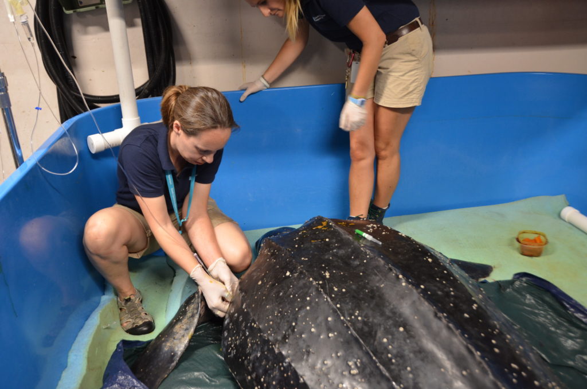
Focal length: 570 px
**Question:** Give me the range from the camera to the khaki shorts at pixel column 153, row 242. Reply in plain English.
**Answer:** From the lens, the khaki shorts at pixel column 153, row 242 is about 2.0 metres away.

**Question:** What depth would a depth sensor at the camera report for the teal lanyard at pixel column 173, row 194? Reply in plain English.
**Answer:** The z-distance from the camera to the teal lanyard at pixel column 173, row 194 is 1.8 metres.

**Question:** Looking from the camera, how much further away is the spot at pixel column 389, row 118 than the white latex glove at pixel column 212, row 291? Reply in plain English.
**Answer:** From the camera, the spot at pixel column 389, row 118 is more distant than the white latex glove at pixel column 212, row 291 by 0.4 metres.

**Question:** I'm checking: the spot at pixel column 314, row 151 further than 5 metres from the camera?
**Answer:** No.

**Question:** The brown sandal at pixel column 135, row 315 vs the spot at pixel column 30, row 120: is the first one farther from the camera?
**Answer:** No.

